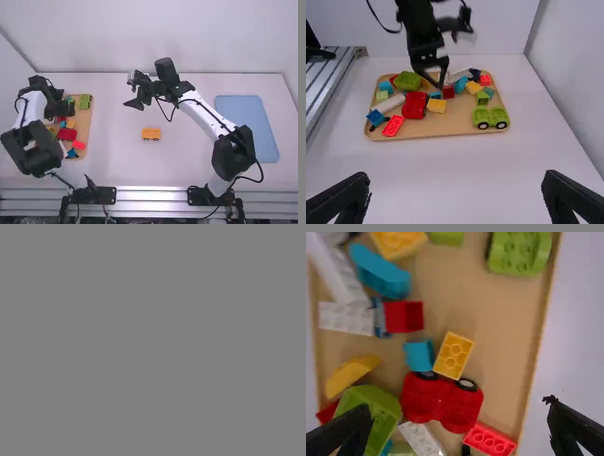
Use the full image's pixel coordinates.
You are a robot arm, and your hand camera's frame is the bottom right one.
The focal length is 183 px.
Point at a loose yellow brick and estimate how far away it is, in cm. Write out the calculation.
Location: (453, 356)
Endpoints: (445, 375), (461, 336)
Span in pixels = √((461 − 445)² + (375 − 336)²) = 42 px
Actual span ≈ 4.8 cm
Depth = focal length × actual span ÷ span in pixels = 183 × 4.8 ÷ 42 = 20.9 cm
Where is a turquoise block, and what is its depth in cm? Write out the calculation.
Location: (419, 356)
Endpoints: (405, 357), (434, 354)
Span in pixels = √((434 − 405)² + (357 − 354)²) = 29 px
Actual span ≈ 3.3 cm
Depth = focal length × actual span ÷ span in pixels = 183 × 3.3 ÷ 29 = 20.8 cm
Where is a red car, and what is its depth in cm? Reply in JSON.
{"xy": [442, 402], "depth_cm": 21.2}
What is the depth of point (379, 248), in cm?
18.1
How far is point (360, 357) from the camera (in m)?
0.22
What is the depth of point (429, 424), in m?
0.25
